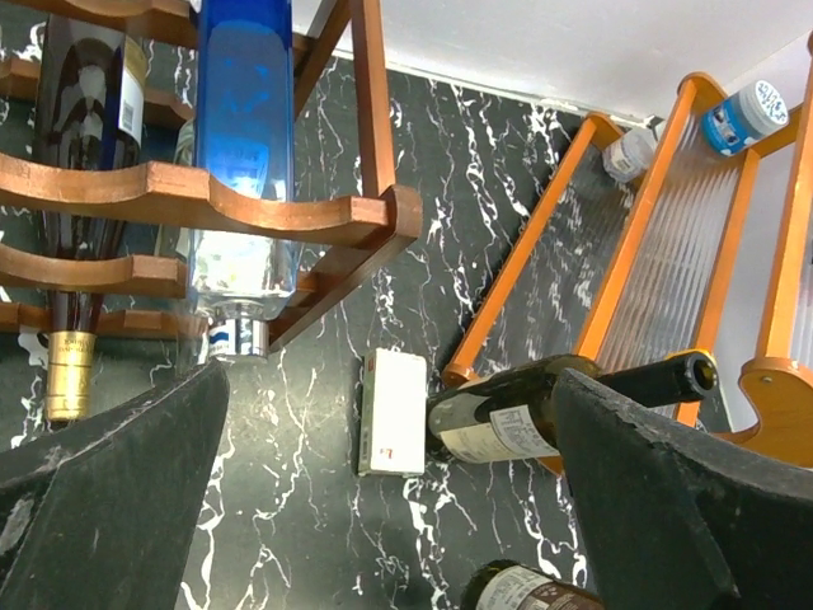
From the camera's spot, on which side of the blue bottle at <244, 266> should I tell someone to look for the wine bottle at <88, 123>, left or right? -> Left
Project the centers of the wine bottle at <88, 123> and the blue bottle at <244, 266> onto the image's horizontal axis. Which end of the resulting interval, left or right, comes from the blue bottle at <244, 266>? -> Right
If a scanner read this picture from top to bottom, which of the wine bottle at <88, 123> or the blue bottle at <244, 266> would get scanned last? -> The blue bottle
In a NumPy image array indexed as img[row, col] with row 0 at the top, is the row index of the blue bottle at <244, 266> smaller than that of the wine bottle at <88, 123>? -> No
